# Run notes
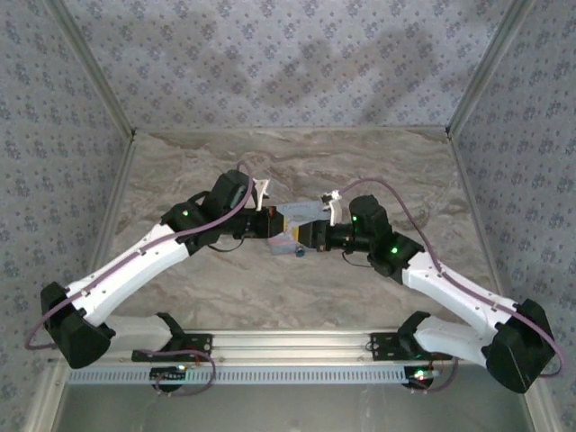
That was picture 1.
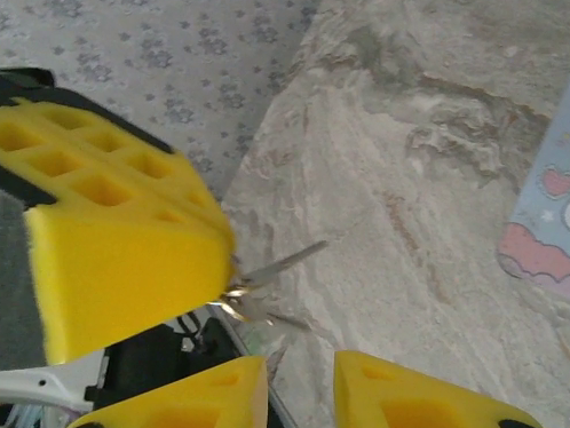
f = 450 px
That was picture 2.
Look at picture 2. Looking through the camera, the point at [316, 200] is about 19.2 in away.
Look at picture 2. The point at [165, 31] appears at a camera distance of 25.1 in.
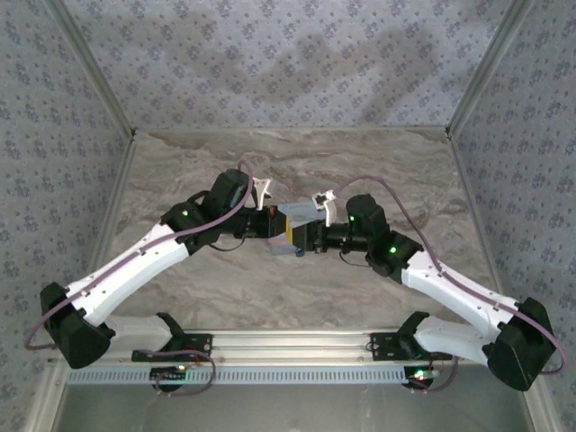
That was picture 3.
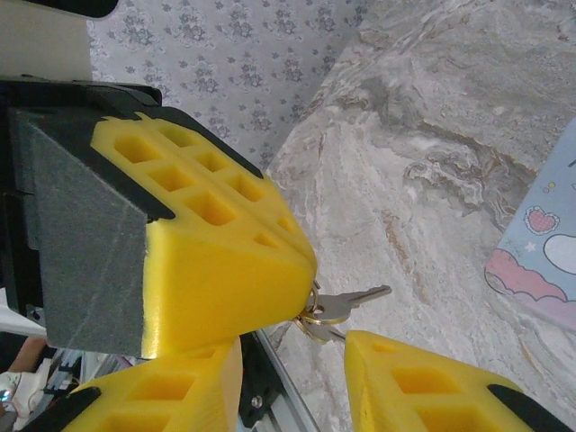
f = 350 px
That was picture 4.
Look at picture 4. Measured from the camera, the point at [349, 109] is 21.4 in away.
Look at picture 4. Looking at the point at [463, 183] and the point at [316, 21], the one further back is the point at [316, 21].
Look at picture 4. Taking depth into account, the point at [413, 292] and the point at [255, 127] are 19.1 in apart.
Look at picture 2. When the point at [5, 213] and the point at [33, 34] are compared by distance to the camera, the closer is the point at [5, 213].
